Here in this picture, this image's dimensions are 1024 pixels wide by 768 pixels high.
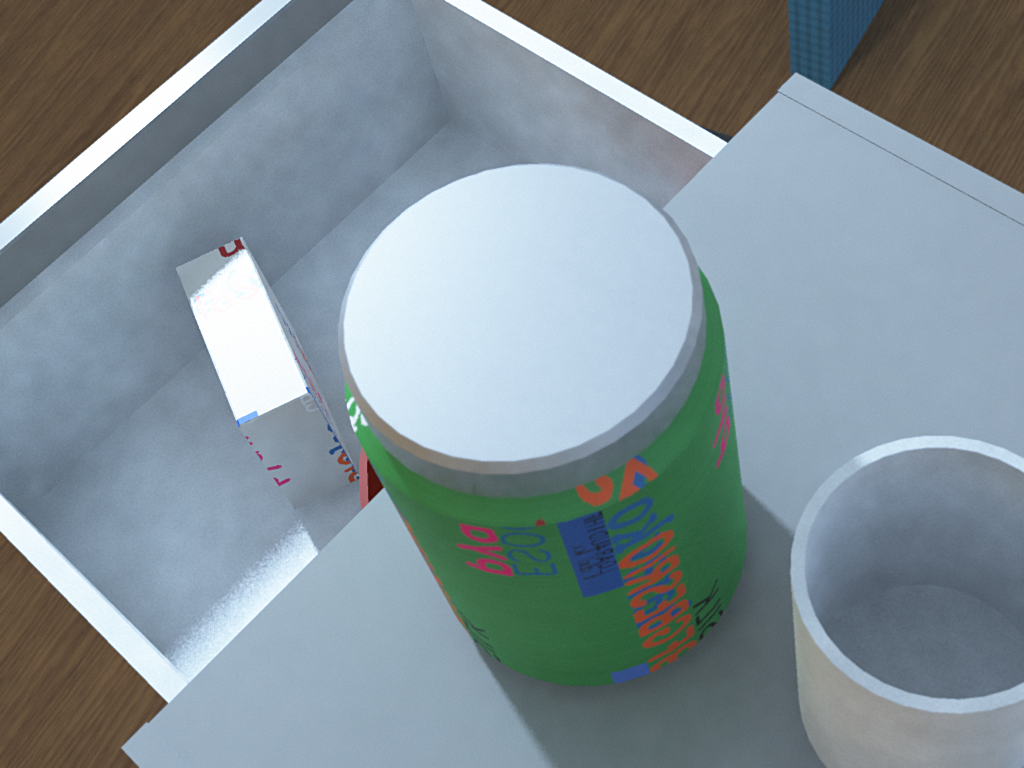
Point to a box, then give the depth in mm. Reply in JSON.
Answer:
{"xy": [266, 374], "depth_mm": 560}

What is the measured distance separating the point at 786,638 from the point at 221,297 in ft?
0.886

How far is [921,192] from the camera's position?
1.581 ft

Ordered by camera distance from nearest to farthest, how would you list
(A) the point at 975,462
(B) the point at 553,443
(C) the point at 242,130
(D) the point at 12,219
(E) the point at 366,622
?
(B) the point at 553,443, (A) the point at 975,462, (E) the point at 366,622, (D) the point at 12,219, (C) the point at 242,130

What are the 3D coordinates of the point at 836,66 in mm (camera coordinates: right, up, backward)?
(436, 426, -2042)

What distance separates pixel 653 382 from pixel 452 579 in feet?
0.288

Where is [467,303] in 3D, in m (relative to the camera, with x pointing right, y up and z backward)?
(-0.010, 0.018, -0.336)

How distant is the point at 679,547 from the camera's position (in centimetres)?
36.1

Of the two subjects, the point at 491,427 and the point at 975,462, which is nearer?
the point at 491,427

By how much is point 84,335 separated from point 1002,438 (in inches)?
13.85

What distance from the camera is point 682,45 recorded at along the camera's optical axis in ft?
7.059

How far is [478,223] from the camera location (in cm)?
34.7

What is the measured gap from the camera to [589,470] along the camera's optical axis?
318mm

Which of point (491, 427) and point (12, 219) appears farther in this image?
point (12, 219)

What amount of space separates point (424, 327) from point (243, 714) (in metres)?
0.156

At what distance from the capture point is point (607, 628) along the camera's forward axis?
1.243 feet

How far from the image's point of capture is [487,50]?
0.617m

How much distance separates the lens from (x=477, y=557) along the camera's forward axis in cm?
34.8
